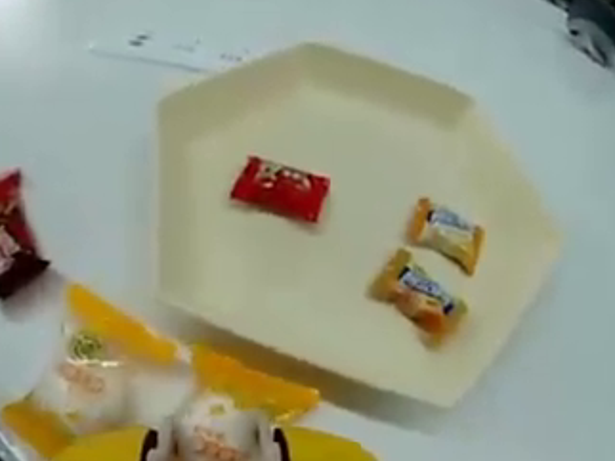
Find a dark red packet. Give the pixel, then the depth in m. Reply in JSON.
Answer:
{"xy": [2, 230], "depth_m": 0.157}

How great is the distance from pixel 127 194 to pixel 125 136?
1.85 inches

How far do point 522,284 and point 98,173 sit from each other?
23.7cm

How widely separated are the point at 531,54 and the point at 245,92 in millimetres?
376

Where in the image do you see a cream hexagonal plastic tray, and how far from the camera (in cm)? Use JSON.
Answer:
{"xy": [352, 219], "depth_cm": 20.2}

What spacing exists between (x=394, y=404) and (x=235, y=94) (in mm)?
182

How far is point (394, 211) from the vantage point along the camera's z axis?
0.21 meters

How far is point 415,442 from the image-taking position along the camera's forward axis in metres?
0.15

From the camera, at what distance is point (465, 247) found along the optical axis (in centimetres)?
19.7

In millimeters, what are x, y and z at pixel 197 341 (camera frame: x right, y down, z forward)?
(-44, 46, 159)

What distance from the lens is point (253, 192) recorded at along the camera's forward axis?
192mm

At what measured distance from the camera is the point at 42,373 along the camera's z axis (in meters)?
0.14

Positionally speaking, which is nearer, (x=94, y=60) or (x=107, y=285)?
(x=107, y=285)

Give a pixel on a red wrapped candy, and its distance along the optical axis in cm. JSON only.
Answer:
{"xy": [279, 186], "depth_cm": 19.4}

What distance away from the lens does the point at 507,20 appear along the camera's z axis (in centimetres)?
45.2

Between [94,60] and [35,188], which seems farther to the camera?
[94,60]

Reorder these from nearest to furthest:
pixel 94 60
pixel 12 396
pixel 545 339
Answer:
1. pixel 12 396
2. pixel 545 339
3. pixel 94 60

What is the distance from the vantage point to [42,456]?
0.11 m

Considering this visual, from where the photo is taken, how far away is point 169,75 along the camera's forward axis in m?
0.26

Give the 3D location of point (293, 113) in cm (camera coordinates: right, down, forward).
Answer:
(-0.7, -7.1, 24.1)
